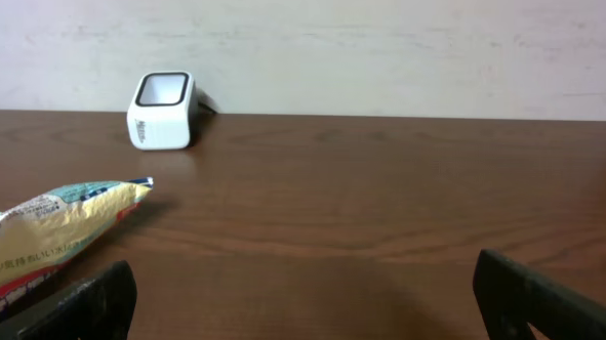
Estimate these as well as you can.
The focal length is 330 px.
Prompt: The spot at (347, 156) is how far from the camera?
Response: Around 476 mm.

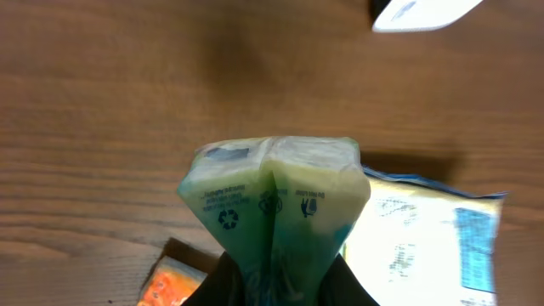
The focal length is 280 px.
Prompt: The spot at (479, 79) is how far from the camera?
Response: Around 284 mm.

